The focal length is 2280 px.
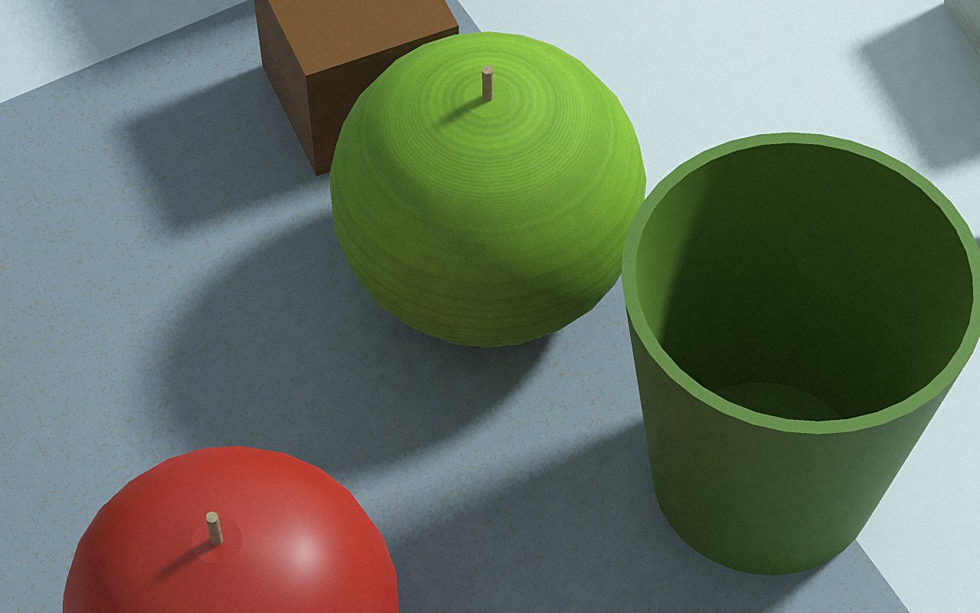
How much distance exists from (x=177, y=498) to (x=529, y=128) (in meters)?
0.12

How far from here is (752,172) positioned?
513 millimetres

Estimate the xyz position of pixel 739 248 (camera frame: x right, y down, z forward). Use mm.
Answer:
(58, -13, 531)

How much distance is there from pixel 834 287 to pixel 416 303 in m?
0.10

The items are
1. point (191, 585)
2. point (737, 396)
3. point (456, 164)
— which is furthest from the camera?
point (737, 396)

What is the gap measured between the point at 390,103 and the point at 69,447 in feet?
0.39

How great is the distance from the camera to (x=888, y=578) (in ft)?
1.78

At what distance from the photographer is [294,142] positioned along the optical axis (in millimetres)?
617

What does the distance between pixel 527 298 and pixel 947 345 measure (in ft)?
0.33

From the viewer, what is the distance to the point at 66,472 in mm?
560

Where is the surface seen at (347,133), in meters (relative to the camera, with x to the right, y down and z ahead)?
(-0.034, -0.042, 0.550)

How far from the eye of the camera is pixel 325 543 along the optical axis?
1.571 ft

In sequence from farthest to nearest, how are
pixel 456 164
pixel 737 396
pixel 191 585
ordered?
pixel 737 396 > pixel 456 164 > pixel 191 585

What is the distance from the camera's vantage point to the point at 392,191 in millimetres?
532

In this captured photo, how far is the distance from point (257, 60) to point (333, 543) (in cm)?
19.6

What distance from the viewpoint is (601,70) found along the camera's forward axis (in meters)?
0.63

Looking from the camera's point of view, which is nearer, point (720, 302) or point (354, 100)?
point (720, 302)

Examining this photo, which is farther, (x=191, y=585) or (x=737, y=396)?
(x=737, y=396)

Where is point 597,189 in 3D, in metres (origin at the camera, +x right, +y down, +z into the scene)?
(0.025, -0.027, 0.534)

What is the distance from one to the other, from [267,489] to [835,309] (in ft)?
0.48

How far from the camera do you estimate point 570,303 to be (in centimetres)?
54.5

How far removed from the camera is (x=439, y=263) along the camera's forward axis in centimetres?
53.1
